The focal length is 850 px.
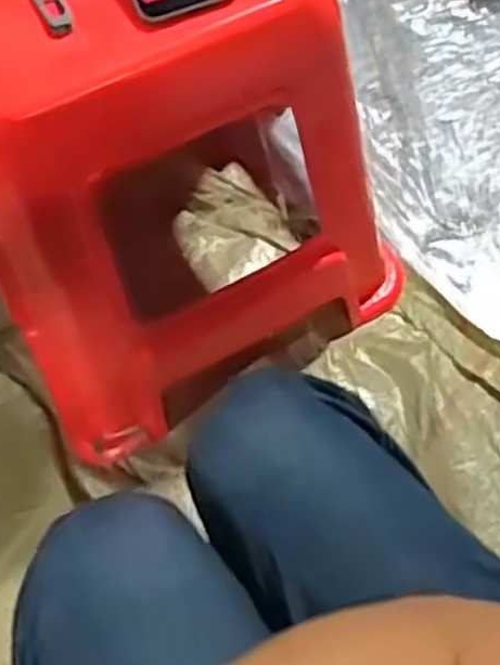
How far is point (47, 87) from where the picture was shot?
604 mm

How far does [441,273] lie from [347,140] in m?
0.331

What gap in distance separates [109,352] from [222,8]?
374 mm

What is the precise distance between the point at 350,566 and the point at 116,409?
448 millimetres

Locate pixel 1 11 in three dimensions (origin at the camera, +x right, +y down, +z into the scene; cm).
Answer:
(-18.3, -23.8, 62.0)

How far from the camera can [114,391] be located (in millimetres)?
926

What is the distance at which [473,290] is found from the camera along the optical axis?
3.420 ft

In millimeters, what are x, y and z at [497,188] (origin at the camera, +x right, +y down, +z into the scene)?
(334, -192, 1100)

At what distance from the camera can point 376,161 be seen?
3.673 feet

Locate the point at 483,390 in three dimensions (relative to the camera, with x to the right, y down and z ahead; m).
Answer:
(0.271, 0.065, 0.980)

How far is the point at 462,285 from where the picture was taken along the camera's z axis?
1.047 metres

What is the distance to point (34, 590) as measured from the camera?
53.7cm

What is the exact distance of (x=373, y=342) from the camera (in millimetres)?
1019

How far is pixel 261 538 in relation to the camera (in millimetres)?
559

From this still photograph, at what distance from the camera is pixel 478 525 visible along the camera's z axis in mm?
932
